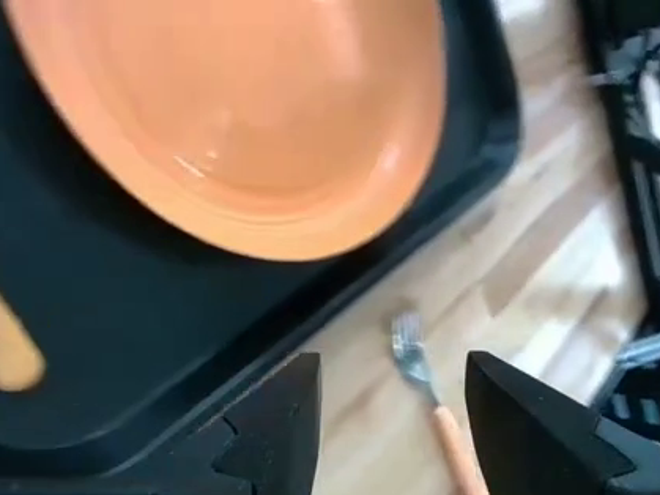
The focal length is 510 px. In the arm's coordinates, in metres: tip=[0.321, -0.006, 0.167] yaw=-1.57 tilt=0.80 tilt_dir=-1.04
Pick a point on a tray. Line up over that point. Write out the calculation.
Tray: pixel (166, 320)
Where the gripper would land: (129, 335)
Error right in the picture ≈ 0.018 m
Error up in the picture ≈ 0.006 m
Picture right, in the arm's axes = (cos(yaw), sin(yaw)) = (cos(-1.57), sin(-1.57)) = (0.001, -1.000)
Picture up, in the arm's axes = (-sin(yaw), cos(yaw)) = (1.000, 0.001)
Move = error right · picture right + error up · picture up = 0.018 · (0.001, -1.000) + 0.006 · (1.000, 0.001) = (0.006, -0.018) m
Target = tip + move = (0.321, -0.006) + (0.006, -0.018) = (0.327, -0.024) m
Length of the move = √(0.006² + (-0.018)²) = 0.019 m
Lined up already (within 0.02 m)? 0.019 < 0.02, so yes
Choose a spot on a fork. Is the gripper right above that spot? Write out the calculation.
Fork: pixel (407, 341)
Where the gripper would land: (129, 335)
Error right in the picture ≈ 0.197 m
Error up in the picture ≈ -0.013 m
Picture right, in the arm's axes = (cos(yaw), sin(yaw)) = (cos(-1.57), sin(-1.57)) = (0.001, -1.000)
Picture up, in the arm's axes = (-sin(yaw), cos(yaw)) = (1.000, 0.001)
Move = error right · picture right + error up · picture up = 0.197 · (0.001, -1.000) + (-0.013) · (1.000, 0.001) = (-0.013, -0.197) m
Target = tip + move = (0.321, -0.006) + (-0.013, -0.197) = (0.308, -0.203) m
Length of the move = √((-0.013)² + (-0.197)²) = 0.197 m
Lined up (within 0.02 m)? 0.197 ≥ 0.02, so no
